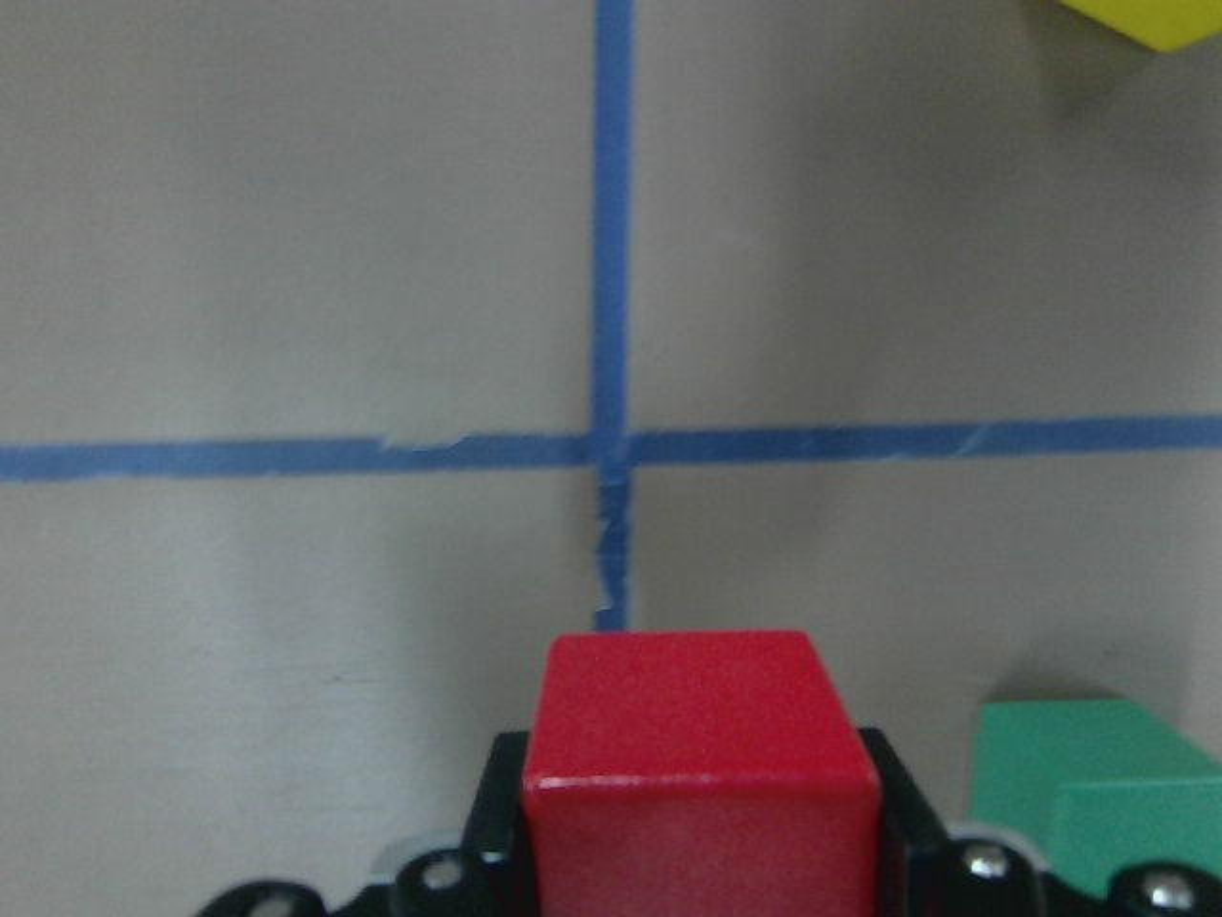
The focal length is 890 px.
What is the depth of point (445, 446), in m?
0.244
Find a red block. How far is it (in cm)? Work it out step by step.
Position in the image: (701, 782)
Opposite edges: (526, 774), (875, 774)
Size in the image = 875 - 526 = 349 px
Physical size ≈ 5.1 cm
Depth = focal length * physical size / size in the image = 890 * 5.1 / 349 = 13.0 cm
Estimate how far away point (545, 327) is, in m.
0.240
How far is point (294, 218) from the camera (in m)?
0.231
